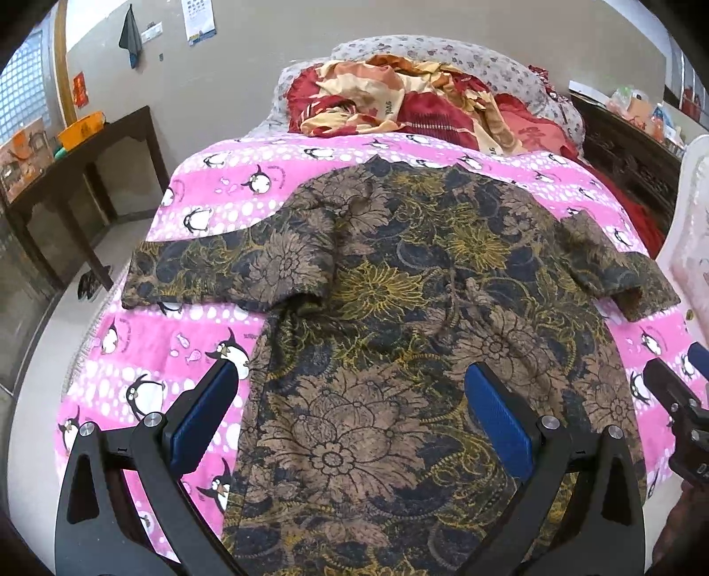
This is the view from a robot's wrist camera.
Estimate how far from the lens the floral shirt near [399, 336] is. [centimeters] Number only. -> 24.7
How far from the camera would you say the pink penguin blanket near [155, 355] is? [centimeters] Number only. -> 23.6
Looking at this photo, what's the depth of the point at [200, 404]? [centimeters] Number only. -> 7.6
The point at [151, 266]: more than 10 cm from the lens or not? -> yes
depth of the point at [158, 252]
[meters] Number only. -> 0.320
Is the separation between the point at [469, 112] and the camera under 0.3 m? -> no
